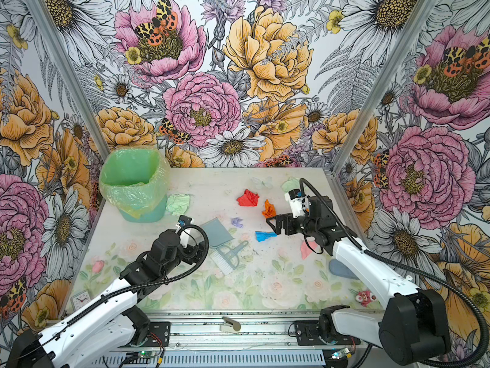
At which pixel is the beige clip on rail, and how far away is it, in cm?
(231, 325), 75.4 cm
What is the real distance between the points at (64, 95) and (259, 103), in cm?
75.7
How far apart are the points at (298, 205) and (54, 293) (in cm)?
88.9
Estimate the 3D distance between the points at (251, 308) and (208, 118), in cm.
78.6
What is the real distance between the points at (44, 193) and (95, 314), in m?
0.489
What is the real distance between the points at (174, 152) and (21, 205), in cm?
66.7
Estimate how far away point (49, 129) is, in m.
0.781
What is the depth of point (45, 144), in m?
0.763
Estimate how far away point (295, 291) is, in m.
0.845
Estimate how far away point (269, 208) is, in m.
1.038
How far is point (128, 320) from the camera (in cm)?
63.9
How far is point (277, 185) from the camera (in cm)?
116.9
